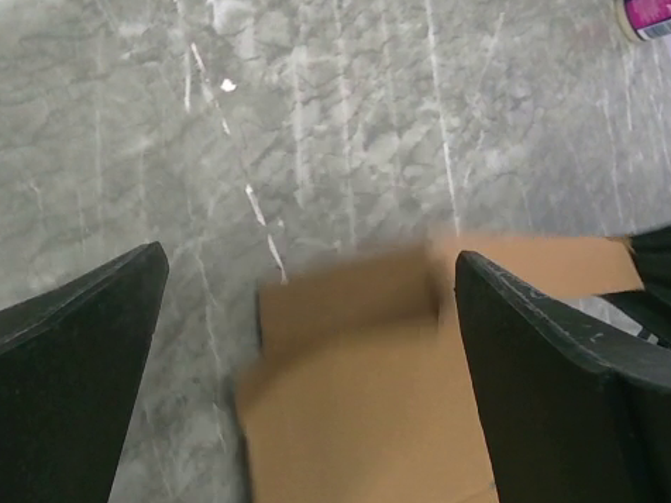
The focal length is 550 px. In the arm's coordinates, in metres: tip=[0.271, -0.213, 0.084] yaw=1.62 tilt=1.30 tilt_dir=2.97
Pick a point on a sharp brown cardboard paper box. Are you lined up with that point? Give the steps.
Sharp brown cardboard paper box: pixel (357, 413)
Spot straight below the gripper: (192, 293)
Gap right in the image ≈ 0.072 m
Gap up in the image ≈ -0.042 m
Image right, in the arm's axes = (cos(yaw), sin(yaw)) = (cos(1.62), sin(1.62)) = (-0.049, 0.999)
Image up, in the arm's axes = (-sin(yaw), cos(yaw)) = (-0.999, -0.049)
Move = gap right × image right + gap up × image up = 0.072 × (-0.049, 0.999) + (-0.042) × (-0.999, -0.049) = (0.038, 0.074) m
Goal = tip + move = (0.271, -0.213) + (0.038, 0.074) = (0.309, -0.139) m
Length of the move = √(0.038² + 0.074²) = 0.083 m
Lined up (within 0.02 m)? 0.083 ≥ 0.02, so no
